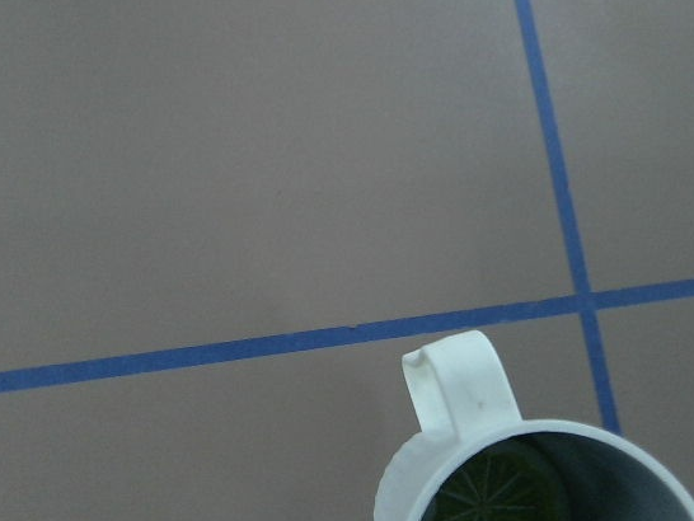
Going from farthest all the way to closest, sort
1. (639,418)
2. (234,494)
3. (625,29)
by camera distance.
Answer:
(625,29), (639,418), (234,494)

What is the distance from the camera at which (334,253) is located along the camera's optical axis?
0.325 metres

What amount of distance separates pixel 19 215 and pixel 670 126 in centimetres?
38.1

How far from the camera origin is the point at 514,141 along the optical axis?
352 mm

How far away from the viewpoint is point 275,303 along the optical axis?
0.316 meters

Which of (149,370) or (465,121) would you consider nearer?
(149,370)

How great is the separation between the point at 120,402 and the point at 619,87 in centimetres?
34.3

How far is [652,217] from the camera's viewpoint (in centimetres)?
35.1

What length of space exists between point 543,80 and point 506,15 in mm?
48

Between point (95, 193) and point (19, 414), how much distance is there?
117mm

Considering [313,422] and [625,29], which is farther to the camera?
[625,29]

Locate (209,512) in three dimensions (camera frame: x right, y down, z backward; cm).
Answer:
(-6.7, 12.3, -28.9)

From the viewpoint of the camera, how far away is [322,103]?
34.3 centimetres

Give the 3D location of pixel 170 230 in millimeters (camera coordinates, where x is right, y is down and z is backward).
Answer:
(-94, -16, -318)

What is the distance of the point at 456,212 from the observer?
338 millimetres

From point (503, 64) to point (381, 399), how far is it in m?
0.215

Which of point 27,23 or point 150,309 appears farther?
point 27,23

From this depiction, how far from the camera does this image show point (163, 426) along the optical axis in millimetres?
296

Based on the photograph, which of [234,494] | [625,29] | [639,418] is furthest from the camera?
[625,29]

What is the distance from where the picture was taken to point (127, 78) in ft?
1.095

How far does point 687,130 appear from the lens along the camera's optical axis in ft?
1.202

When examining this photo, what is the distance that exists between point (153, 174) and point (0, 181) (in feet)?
0.255

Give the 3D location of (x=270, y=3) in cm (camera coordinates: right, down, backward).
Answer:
(-4.6, -15.3, -35.3)
